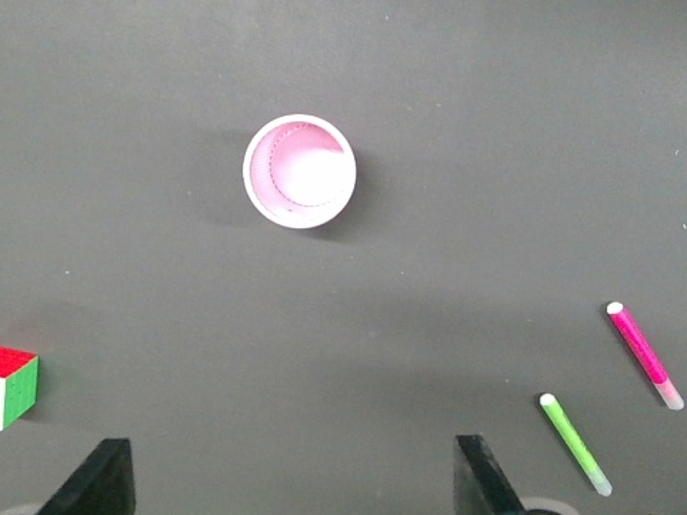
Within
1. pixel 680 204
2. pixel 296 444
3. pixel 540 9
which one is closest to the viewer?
pixel 540 9

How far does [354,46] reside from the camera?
1.665 ft

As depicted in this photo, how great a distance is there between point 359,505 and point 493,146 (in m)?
0.407

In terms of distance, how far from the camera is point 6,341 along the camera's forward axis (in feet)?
1.894

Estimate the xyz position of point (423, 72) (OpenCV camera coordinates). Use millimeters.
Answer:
(73, -170, 511)

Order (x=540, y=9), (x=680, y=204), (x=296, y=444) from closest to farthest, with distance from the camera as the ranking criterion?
1. (x=540, y=9)
2. (x=680, y=204)
3. (x=296, y=444)

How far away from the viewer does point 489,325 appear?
0.560 meters

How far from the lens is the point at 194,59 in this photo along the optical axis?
1.683 feet

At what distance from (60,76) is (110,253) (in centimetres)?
17.5

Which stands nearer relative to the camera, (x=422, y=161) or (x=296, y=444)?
(x=422, y=161)

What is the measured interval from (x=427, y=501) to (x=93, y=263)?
1.435ft

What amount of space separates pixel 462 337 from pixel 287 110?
28.2 cm

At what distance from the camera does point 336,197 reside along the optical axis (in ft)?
1.706

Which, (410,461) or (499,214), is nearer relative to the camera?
(499,214)

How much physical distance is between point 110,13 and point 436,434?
0.526 metres

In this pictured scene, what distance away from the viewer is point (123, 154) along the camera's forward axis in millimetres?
533

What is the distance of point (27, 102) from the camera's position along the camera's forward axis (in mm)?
525

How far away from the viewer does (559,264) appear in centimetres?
54.6

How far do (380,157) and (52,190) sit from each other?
0.327 m

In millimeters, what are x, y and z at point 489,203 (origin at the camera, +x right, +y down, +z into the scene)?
(139, -52, 535)

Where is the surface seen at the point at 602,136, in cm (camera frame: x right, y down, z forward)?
(24.0, -11.3, 51.9)

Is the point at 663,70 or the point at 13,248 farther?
the point at 13,248

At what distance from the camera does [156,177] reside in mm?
537
